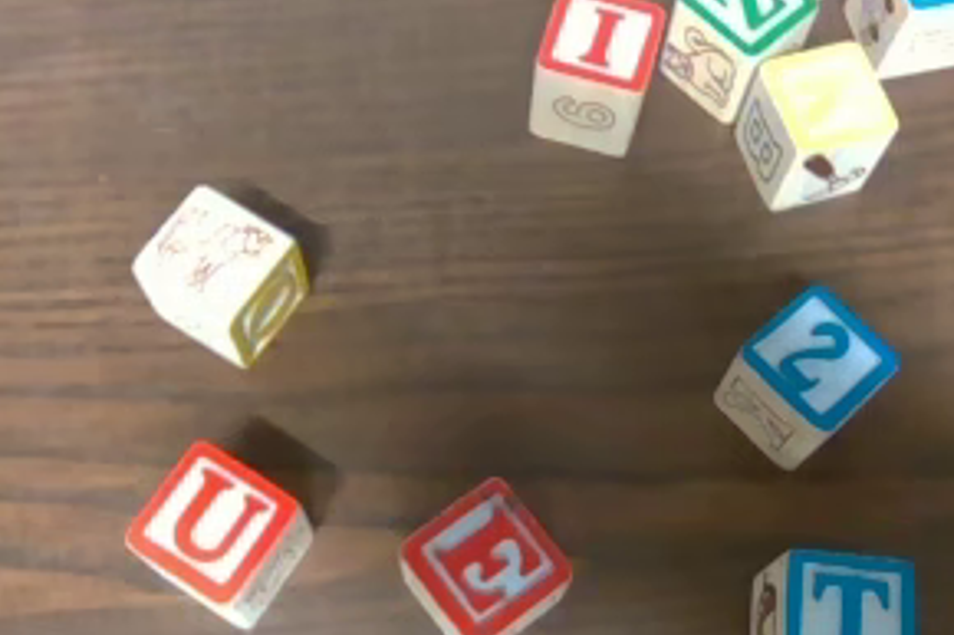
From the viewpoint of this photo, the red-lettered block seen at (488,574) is 10 inches away.
